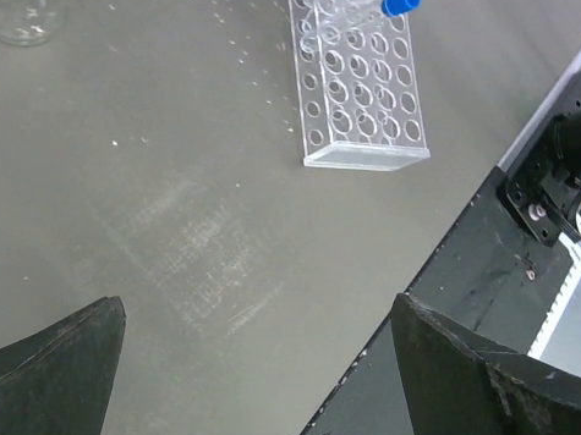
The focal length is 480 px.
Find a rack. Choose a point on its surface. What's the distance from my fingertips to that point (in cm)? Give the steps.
Where the fingertips would meet: at (255, 309), depth: about 14.9 cm
Rack: at (358, 76), depth: about 29.4 cm
Ahead = object depth - fingertip depth = 29.4 - 14.9 = 14.5 cm
Right of the fingertips: about 6.5 cm
Down from the fingertips: about -12.5 cm
Straight-line distance = sqrt(ahead^2 + right^2 + down^2) = sqrt(14.5^2 + 6.5^2 + (-12.5)^2) = 20.2 cm
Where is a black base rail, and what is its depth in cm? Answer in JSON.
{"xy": [442, 358], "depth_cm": 10.7}
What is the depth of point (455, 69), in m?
0.384
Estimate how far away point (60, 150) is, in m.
0.240
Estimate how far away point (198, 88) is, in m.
0.279
